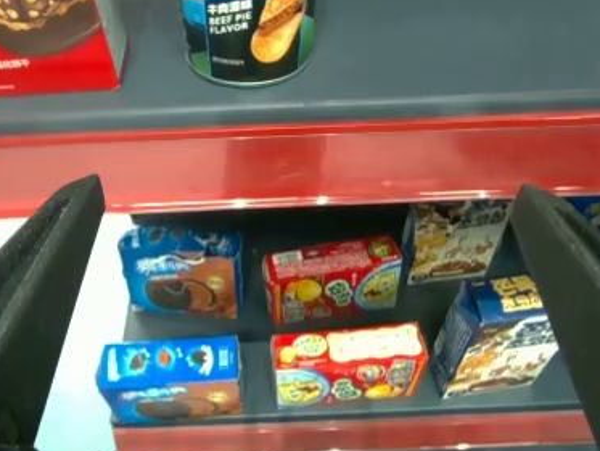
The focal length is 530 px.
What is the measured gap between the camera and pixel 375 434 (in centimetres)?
57.1

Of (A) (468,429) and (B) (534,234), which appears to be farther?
(A) (468,429)

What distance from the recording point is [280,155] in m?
0.245

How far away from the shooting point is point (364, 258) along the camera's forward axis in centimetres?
58.6

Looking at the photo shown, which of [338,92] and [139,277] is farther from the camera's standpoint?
[139,277]

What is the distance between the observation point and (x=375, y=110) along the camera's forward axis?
239 millimetres

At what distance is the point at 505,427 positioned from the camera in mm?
576

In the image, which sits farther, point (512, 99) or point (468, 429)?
point (468, 429)

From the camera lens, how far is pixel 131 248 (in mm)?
584

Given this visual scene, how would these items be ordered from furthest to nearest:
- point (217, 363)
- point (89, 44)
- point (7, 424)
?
point (217, 363) → point (89, 44) → point (7, 424)

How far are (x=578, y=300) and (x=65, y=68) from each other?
233mm

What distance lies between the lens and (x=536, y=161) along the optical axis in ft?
0.840

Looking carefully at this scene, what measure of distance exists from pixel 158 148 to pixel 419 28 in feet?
0.510

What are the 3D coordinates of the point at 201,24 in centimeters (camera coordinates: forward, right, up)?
(23.5, -4.4, 9.1)

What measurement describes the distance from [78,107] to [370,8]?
0.171 m

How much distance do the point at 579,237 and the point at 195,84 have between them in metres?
0.188

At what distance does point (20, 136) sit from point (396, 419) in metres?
0.471

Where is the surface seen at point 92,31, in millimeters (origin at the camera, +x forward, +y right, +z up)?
(233, -94, 88)

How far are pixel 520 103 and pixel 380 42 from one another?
7.7 cm

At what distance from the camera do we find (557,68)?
26.2cm

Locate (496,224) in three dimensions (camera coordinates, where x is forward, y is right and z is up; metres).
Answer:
(0.601, 0.219, 0.001)

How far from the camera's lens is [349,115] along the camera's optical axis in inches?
9.39

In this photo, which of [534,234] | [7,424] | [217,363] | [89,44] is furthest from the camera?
[217,363]
